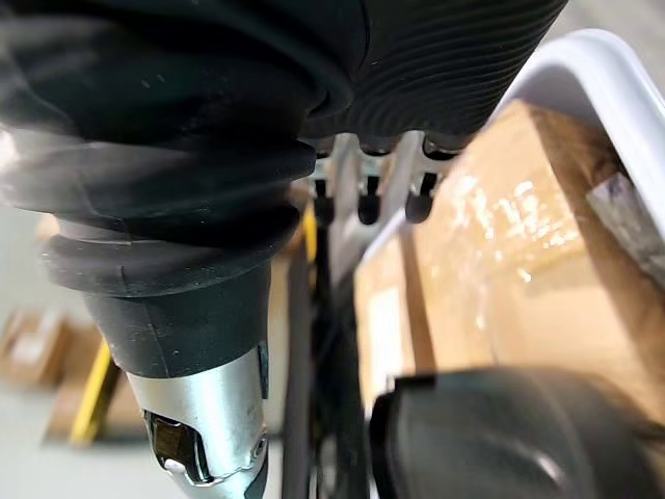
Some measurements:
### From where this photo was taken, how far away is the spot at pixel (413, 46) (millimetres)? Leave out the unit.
60

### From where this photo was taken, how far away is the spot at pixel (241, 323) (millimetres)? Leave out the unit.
73

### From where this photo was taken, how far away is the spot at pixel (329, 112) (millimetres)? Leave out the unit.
67

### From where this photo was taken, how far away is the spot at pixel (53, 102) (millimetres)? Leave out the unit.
40

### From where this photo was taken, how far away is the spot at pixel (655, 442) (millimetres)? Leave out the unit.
160

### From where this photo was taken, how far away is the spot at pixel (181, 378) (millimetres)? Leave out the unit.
72

